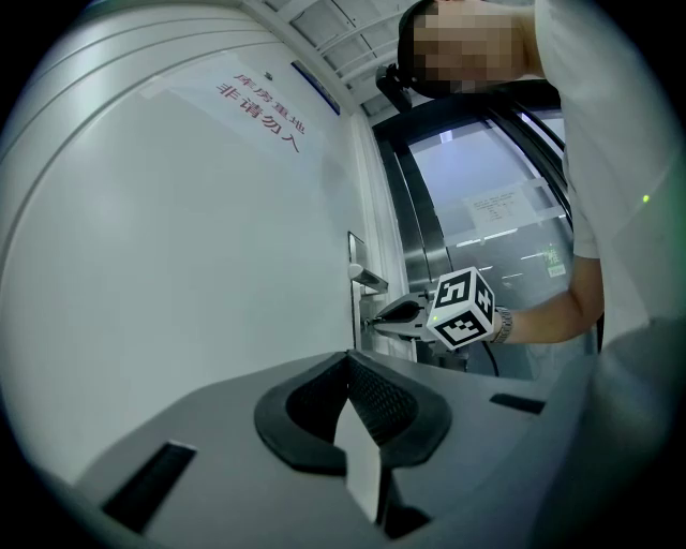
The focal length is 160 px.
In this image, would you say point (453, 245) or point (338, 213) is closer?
point (338, 213)

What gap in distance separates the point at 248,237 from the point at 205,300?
7.9 cm

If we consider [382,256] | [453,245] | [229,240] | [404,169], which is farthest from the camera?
[404,169]

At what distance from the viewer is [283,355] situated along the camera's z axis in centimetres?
16.4

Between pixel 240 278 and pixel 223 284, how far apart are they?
0.061 feet

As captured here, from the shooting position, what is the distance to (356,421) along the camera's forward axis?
213 mm

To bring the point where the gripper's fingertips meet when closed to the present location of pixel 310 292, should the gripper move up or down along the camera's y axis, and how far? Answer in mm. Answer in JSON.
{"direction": "up", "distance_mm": 29}

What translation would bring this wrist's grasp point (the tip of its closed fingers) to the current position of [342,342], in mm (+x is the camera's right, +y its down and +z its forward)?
(-10, 59, 146)

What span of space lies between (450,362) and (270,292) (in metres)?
0.734

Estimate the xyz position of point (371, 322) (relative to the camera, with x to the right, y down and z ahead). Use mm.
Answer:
(56, 96, 316)

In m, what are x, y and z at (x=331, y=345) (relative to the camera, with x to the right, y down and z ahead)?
(-0.018, 0.108, 0.233)

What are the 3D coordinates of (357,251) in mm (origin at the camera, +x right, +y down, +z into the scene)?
(31, -52, 356)

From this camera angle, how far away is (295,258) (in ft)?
0.690

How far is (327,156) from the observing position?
0.344 m

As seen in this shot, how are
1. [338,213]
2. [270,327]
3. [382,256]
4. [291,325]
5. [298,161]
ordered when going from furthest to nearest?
1. [382,256]
2. [338,213]
3. [298,161]
4. [291,325]
5. [270,327]

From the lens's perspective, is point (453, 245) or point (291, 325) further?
point (453, 245)

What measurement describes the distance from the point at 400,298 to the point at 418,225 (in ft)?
2.075

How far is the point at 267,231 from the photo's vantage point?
181 millimetres

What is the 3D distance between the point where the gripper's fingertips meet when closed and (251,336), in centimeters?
10.3

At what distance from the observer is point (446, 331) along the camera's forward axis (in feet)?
0.577

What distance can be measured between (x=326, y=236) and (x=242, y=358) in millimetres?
221

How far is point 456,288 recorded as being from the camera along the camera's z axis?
0.184 meters

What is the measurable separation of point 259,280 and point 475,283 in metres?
0.251

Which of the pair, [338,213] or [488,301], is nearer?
[488,301]

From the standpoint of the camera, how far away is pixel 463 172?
682 mm

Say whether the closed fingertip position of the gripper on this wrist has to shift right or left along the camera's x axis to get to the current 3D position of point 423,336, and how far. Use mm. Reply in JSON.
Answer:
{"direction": "right", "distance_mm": 108}

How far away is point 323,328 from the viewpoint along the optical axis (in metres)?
0.227
